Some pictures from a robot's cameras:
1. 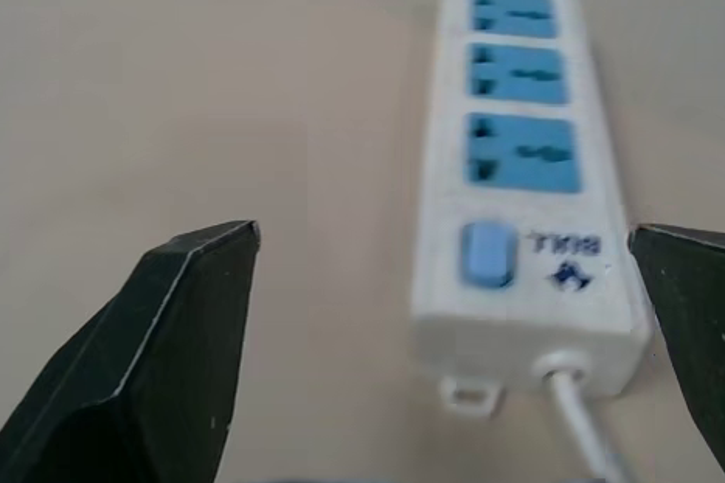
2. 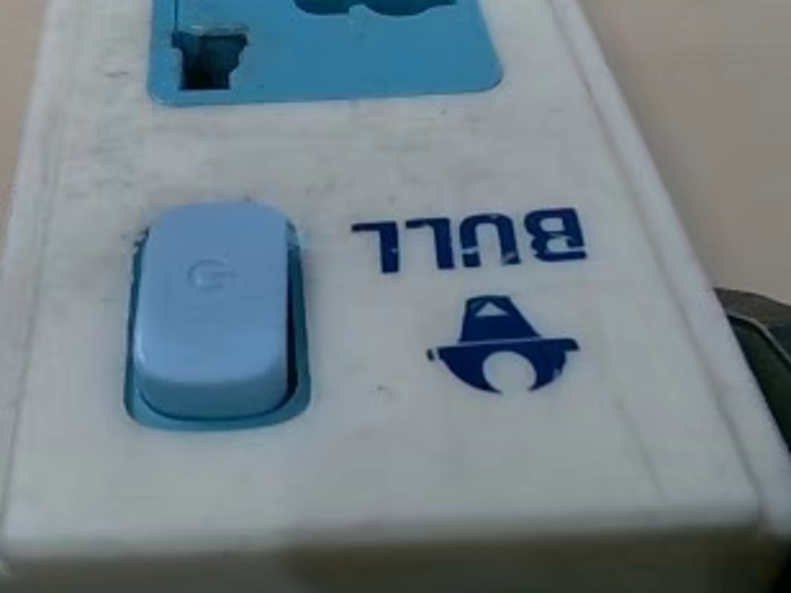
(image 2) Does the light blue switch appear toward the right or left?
Left
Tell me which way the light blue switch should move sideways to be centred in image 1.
Left
